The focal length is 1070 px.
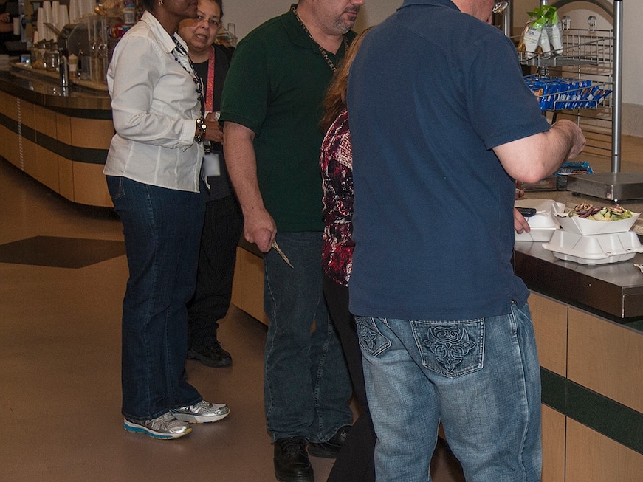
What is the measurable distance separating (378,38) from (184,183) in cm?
151

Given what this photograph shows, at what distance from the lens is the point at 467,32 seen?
1.91 m

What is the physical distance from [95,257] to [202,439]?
9.91ft

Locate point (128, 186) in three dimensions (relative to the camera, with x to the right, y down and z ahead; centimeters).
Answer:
(-61, -17, 337)

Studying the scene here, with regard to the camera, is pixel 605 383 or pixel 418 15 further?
pixel 605 383

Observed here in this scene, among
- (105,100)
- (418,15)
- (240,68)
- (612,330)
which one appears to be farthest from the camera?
(105,100)

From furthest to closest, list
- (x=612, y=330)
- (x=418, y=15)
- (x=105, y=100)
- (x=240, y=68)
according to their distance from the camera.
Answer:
(x=105, y=100) → (x=240, y=68) → (x=612, y=330) → (x=418, y=15)

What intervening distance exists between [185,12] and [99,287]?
2.64m

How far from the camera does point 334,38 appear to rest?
10.5 ft

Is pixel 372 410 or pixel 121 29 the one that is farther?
pixel 121 29

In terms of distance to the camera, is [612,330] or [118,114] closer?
[612,330]

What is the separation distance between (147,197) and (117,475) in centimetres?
88

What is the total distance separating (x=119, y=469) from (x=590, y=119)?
2.23m

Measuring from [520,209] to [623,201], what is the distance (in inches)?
13.6

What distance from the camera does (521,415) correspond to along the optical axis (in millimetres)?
2031

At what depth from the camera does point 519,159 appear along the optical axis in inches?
74.0

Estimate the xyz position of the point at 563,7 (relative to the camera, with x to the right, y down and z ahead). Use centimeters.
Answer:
(109, -105, 487)

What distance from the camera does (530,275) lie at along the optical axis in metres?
2.71

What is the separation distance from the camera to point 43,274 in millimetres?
6065

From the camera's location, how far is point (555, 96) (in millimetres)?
3105

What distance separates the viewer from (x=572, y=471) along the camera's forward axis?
9.09 ft

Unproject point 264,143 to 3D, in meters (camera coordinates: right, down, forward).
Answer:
(-0.17, -0.29, 3.18)

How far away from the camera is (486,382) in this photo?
1995 mm
